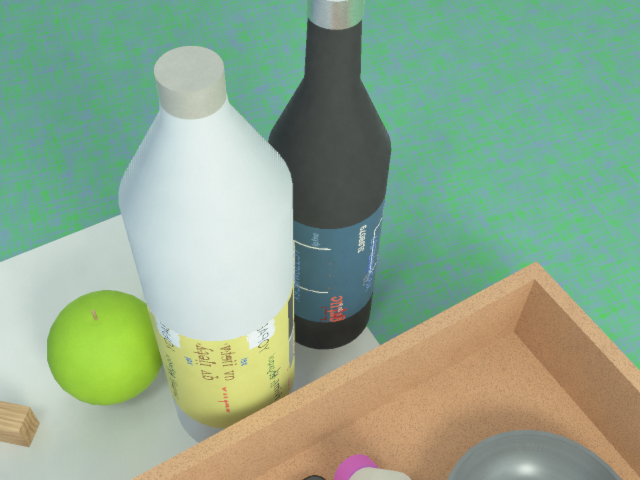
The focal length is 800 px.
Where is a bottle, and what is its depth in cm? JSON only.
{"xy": [212, 247], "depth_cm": 37.9}
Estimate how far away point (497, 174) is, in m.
0.73
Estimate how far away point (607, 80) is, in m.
0.82
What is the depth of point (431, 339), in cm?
54.5
